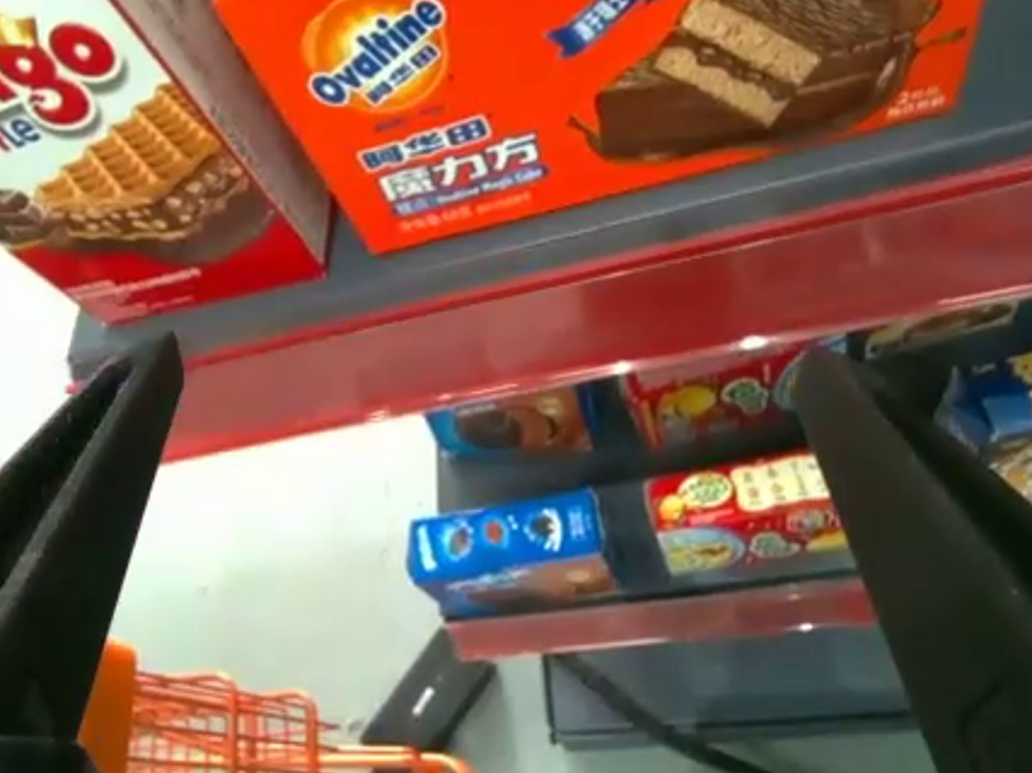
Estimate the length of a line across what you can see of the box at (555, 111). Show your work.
Physical size ~ 18.0 cm
Opposite edges: (281, 111), (946, 111)
Size in the image = 946 - 281 = 665 px
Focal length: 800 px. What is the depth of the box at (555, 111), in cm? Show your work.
Depth = focal length * physical size / size in the image = 800 * 18.0 / 665 = 21.7 cm
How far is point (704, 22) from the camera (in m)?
0.189
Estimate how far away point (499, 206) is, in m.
0.240
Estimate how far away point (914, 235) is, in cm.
22.2
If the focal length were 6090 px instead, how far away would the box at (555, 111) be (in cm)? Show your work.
Depth = focal length * physical size / size in the image = 6090 * 18.0 / 665 = 164.8 cm
